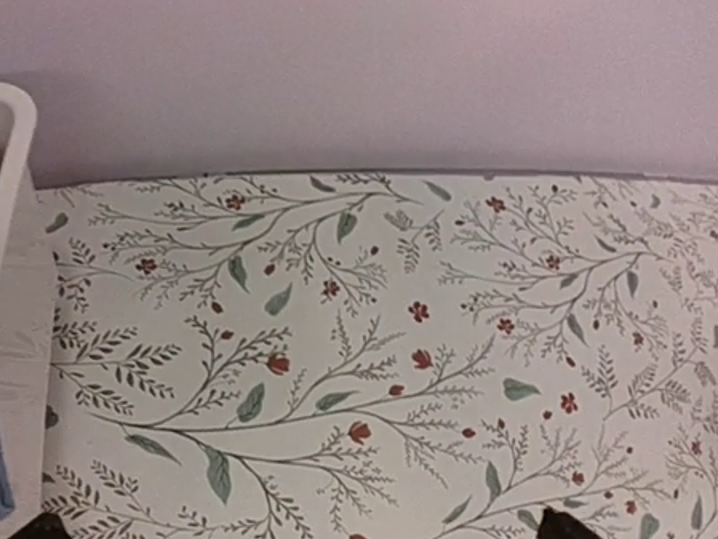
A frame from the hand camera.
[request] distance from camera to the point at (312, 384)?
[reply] 373 mm
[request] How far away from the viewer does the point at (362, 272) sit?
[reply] 430 mm
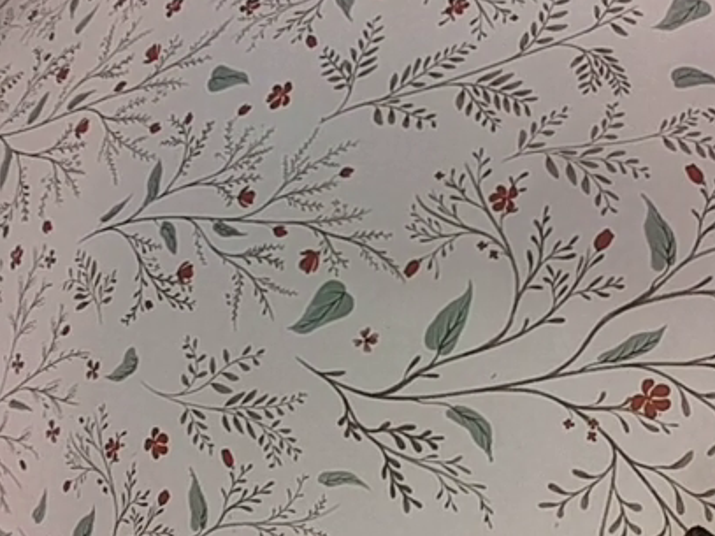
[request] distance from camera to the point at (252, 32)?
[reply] 346 mm
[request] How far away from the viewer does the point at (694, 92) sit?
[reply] 230 mm
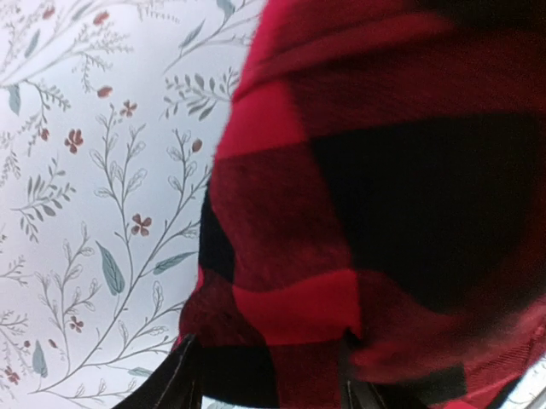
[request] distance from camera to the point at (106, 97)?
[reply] 168 mm
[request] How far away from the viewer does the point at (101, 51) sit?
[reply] 171 mm
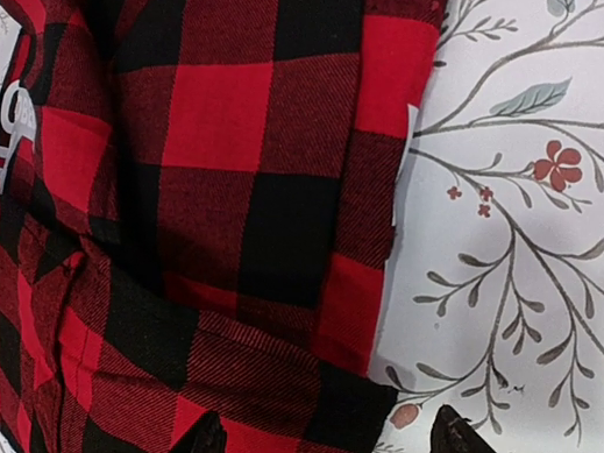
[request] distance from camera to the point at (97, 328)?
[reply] 128 mm
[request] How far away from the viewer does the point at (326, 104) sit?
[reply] 115 mm
